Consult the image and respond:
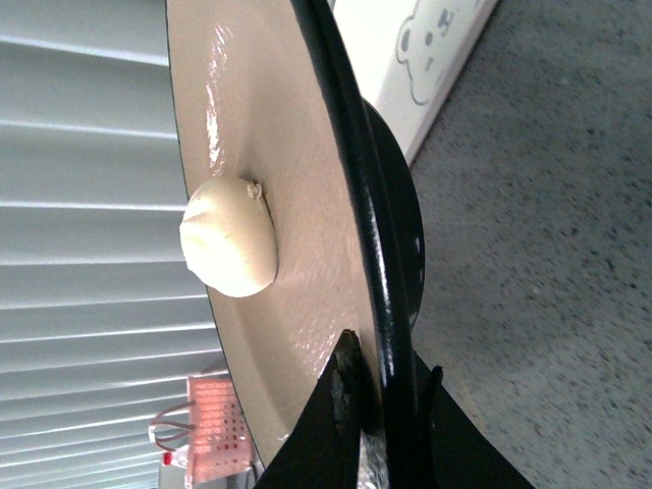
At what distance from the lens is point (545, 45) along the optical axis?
7.67 inches

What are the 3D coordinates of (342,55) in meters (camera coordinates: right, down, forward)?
(0.002, -0.029, 0.061)

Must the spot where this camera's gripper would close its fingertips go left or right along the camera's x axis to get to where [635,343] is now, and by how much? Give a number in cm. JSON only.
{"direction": "right", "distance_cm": 10.9}

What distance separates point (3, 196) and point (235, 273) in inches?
26.43

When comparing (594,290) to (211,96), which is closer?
(594,290)

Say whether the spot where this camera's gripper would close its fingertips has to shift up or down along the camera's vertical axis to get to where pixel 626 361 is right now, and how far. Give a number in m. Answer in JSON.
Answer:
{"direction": "down", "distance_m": 0.021}

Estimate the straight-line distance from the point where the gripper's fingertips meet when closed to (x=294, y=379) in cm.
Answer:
8.8

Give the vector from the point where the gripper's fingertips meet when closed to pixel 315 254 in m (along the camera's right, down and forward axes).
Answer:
(-0.012, -0.021, 0.044)

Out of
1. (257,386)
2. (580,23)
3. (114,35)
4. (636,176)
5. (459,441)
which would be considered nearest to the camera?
(459,441)

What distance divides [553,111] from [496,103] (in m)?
0.043

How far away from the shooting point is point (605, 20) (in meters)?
0.166

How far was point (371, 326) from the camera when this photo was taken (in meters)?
0.067

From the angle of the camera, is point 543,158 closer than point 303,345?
No

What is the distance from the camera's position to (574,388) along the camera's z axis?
0.177m

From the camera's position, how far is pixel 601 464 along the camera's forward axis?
164mm

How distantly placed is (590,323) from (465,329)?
0.087 metres

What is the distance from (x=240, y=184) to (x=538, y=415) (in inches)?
7.03

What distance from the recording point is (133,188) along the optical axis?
0.701 meters

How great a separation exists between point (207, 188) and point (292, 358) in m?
0.084

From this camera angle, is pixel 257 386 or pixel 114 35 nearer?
pixel 257 386

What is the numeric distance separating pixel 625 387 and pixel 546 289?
51 mm

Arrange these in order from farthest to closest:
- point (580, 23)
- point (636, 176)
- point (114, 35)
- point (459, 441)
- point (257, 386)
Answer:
point (114, 35), point (257, 386), point (580, 23), point (636, 176), point (459, 441)

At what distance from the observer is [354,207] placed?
0.061 m

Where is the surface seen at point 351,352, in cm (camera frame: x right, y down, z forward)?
(0.5, 2.2, 8.6)

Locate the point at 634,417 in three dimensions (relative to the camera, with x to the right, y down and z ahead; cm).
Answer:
(11.7, 6.4, 15.3)

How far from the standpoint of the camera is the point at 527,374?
0.202m

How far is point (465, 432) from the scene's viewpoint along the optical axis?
0.066 metres
